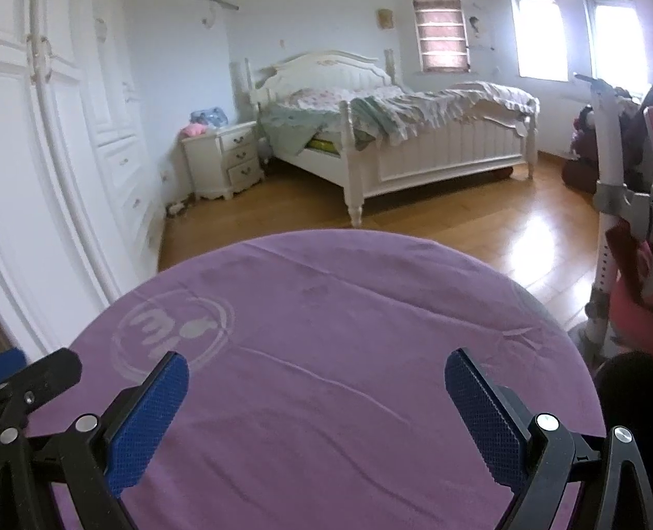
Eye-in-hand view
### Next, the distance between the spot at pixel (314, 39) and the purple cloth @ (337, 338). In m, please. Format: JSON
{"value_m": 3.90}

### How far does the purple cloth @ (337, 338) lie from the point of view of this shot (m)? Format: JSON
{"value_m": 0.30}

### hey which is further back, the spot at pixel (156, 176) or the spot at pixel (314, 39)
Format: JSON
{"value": "spot at pixel (314, 39)"}

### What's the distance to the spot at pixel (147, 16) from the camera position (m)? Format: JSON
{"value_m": 1.82}

